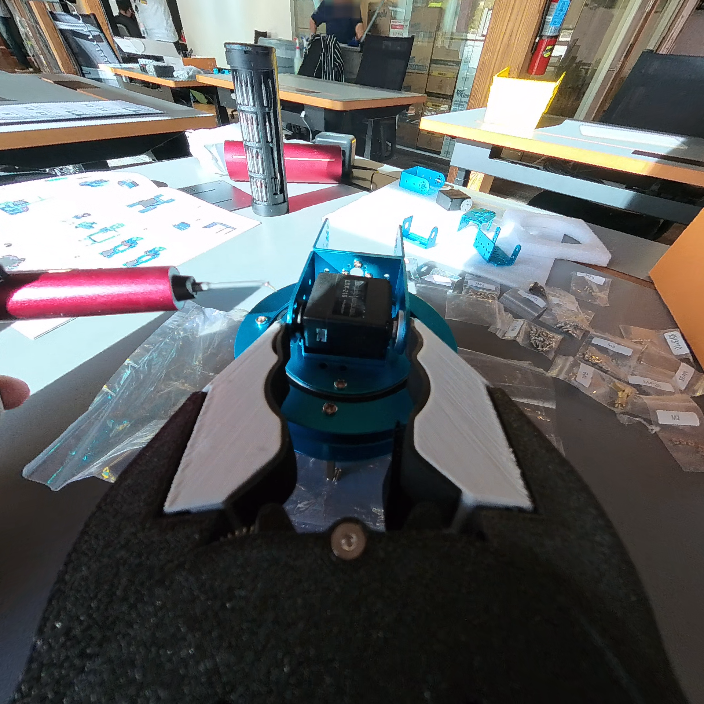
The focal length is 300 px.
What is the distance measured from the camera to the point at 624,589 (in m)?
0.05

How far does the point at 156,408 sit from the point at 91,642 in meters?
0.19

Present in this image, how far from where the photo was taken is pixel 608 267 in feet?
1.29

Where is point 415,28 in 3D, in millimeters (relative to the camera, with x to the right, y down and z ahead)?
(714, -3637, 3316)

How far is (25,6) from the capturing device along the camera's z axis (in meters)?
4.15

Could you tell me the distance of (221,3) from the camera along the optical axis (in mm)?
4473

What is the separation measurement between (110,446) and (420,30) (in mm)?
4887

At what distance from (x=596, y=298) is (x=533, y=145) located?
921mm

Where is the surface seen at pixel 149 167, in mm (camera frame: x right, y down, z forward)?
(-383, -349, 559)

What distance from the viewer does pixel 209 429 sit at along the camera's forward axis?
7.8 centimetres

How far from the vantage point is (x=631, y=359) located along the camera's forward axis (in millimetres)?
269

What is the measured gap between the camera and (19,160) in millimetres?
708

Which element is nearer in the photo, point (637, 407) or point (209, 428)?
point (209, 428)

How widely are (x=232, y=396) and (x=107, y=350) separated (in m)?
0.23

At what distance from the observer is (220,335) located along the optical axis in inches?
10.31

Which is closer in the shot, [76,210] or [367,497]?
[367,497]

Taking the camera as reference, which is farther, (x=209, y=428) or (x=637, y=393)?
(x=637, y=393)

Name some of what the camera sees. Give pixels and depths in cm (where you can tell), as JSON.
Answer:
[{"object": "screwdriver", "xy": [91, 291], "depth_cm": 11.6}, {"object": "black servo", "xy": [346, 312], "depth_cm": 13.6}, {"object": "red tube", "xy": [304, 162], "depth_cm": 51.8}, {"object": "black bit holder", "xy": [263, 129], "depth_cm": 37.4}, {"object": "clear bag", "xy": [133, 381]}, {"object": "instruction sheet", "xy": [106, 217], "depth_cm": 39.4}]
